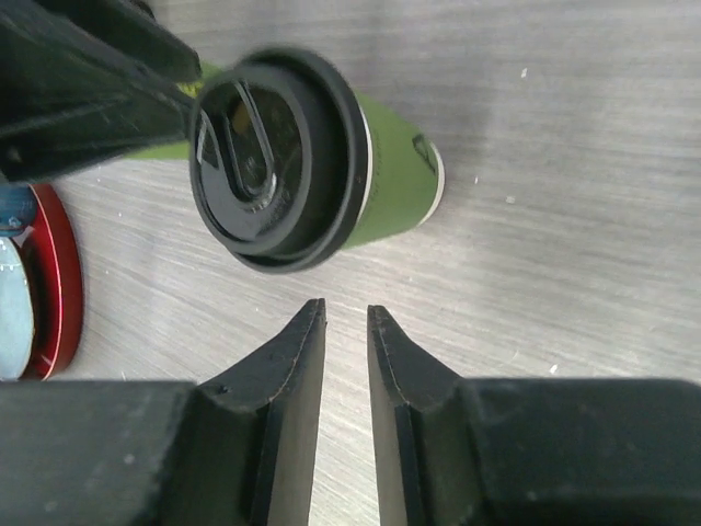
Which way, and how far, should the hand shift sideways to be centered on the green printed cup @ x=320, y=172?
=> left 0.3 inches
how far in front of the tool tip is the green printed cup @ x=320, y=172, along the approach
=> approx. 1.4 inches
